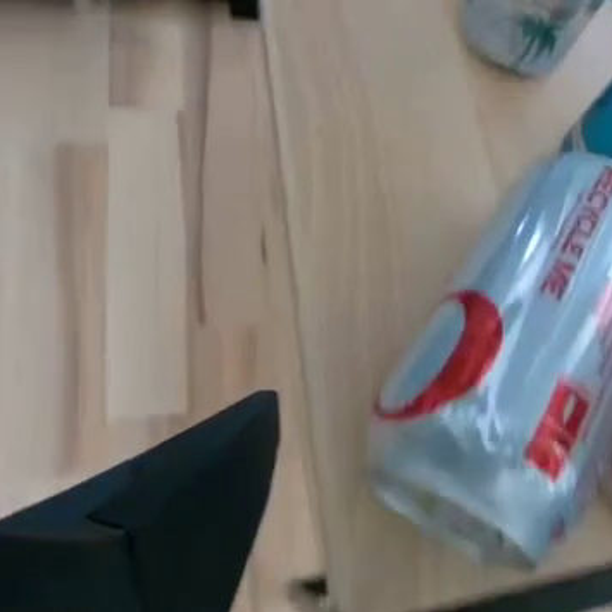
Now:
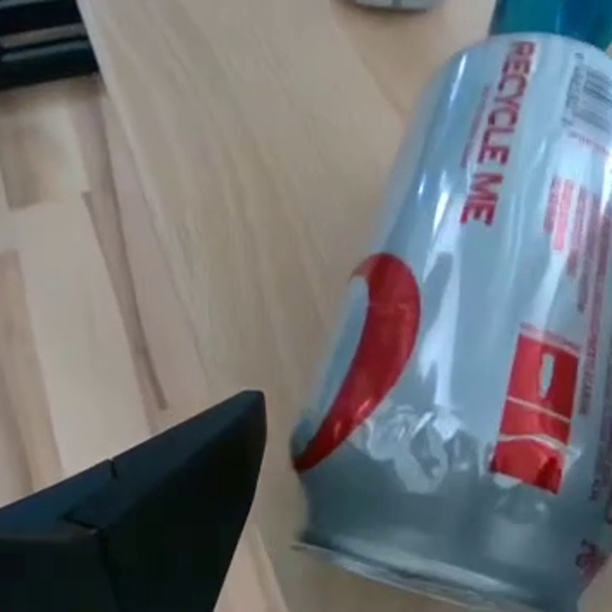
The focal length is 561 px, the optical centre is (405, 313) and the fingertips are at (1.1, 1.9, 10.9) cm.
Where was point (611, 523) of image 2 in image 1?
[576, 517]
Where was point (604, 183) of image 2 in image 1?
out of view
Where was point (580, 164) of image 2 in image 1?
out of view
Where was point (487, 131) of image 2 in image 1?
[572, 230]
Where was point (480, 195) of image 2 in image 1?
[557, 276]
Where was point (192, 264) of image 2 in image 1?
[308, 237]
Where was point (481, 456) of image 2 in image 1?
[519, 450]
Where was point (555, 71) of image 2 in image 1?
out of view
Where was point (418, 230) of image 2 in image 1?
[501, 275]
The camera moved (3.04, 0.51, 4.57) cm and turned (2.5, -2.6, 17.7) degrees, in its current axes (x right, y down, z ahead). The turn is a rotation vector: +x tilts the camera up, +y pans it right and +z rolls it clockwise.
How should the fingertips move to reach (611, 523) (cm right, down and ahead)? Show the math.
Same point in image 1: (576, 517)
Lens distortion: small
Corrected for the turn = (576, 517) rotated by (-2.5, 2.6, -17.7) degrees = (667, 481)
Disparity in x = 667 - 611 = 56 px
Pixels from centre = 667 - 405 = 262 px
Depth = (focal length * move right - pixels from centre * move ahead) / disparity = (561 * 3.04 - 262 * 4.57) / 56 = (1705.44 - 1197.34) / 56 = 508.1 / 56 = 9.1 cm
Right of the camera = (x - centre x) * depth / focal length = (611 - 405) * 9.1 / 561 = 3.3 cm
Down from the camera = (y - centre y) * depth / focal length = (523 - 313) * 9.1 / 561 = 3.4 cm
From the fingertips = (right, down, depth) - fingertips = (3.3, 3.4, 9.1) - (1.1, 1.9, 10.9) = (2.2, 1.5, -1.8) cm
Would closing now pinch that exact spot? maybe
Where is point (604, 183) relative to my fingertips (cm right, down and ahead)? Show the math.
Same point in image 1: out of view, so can't triangulate
Depth: about 10.9 cm
Right of the camera = (x - centre x) * depth / focal length = (604 - 405) * 10.9 / 561 = 3.9 cm
Down from the camera = (y - centre y) * depth / focal length = (183 - 313) * 10.9 / 561 = -2.5 cm
From the fingertips = (right, down, depth) - fingertips = (3.9, -2.5, 10.9) - (1.1, 1.9, 10.9) = (2.8, -4.4, 0.0) cm
Would closing now pinch that exact spot? no
